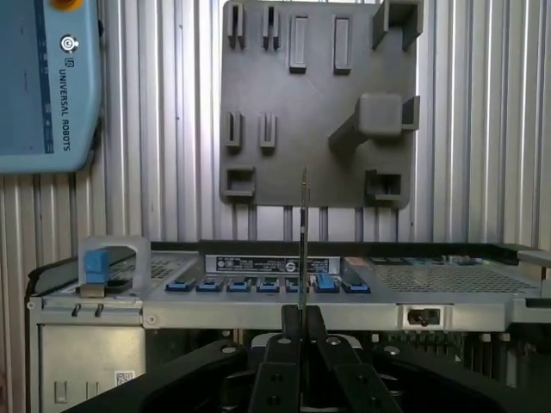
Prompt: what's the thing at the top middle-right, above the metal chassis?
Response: grey plate with raised holders

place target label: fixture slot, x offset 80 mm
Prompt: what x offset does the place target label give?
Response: The label gives an x offset of 80 mm.

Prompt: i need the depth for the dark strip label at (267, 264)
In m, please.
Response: 0.359 m

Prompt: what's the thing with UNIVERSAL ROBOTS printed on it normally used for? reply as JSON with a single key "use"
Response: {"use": "controlling and programming a robot arm"}

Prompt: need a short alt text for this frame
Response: Gripper over an open metal chassis on a ribbed surface

